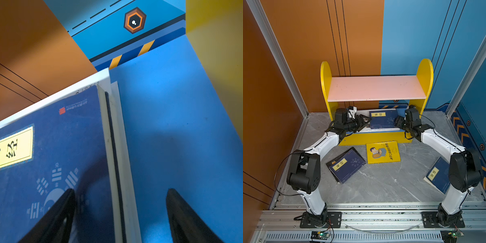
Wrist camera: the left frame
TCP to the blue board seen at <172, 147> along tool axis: 3.8 centimeters.
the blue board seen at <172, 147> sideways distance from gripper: 4.9 centimeters right.
